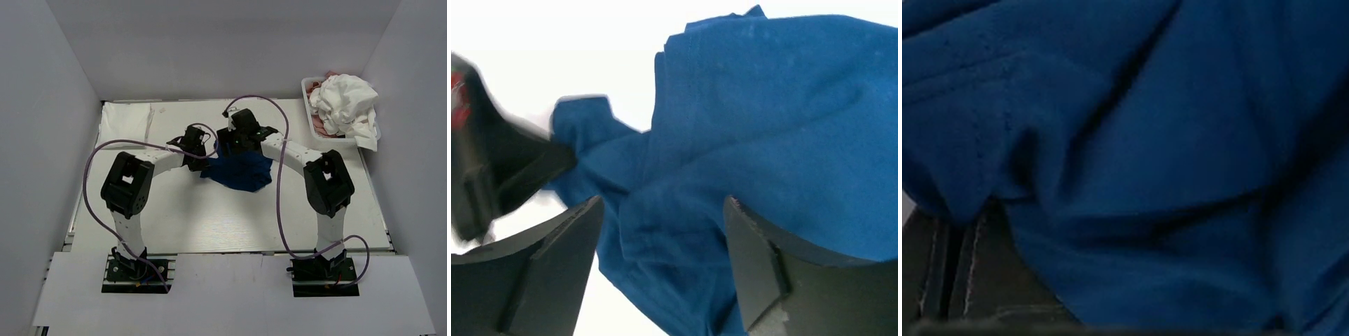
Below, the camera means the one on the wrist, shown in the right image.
[request] Find the real distance, not the image one, between the blue cloth at (950, 120) and the point at (1334, 225).
[reply] ~95 mm
[request] Given the point at (957, 216) and the point at (1014, 216), return the one closer to the camera.
[reply] Pretty sure it's the point at (957, 216).
[request] I'd like the distance from the camera to the point at (1310, 326).
[reply] The camera is 189 mm from the point at (1310, 326).
[request] From where this photo was taken, how far away is the blue cloth at (950, 120)?
[reply] Roughly 128 mm from the viewpoint.
[request] Give the 3D distance separating the point at (1031, 143) and the point at (1014, 216).
[reply] Approximately 18 mm.
[request] how far away is the point at (1009, 192) from the camera in this shot
[reply] Roughly 139 mm from the viewpoint.
[request] Please tell me the depth of the point at (904, 6) as seen from the camera.
[reply] It's 119 mm away.
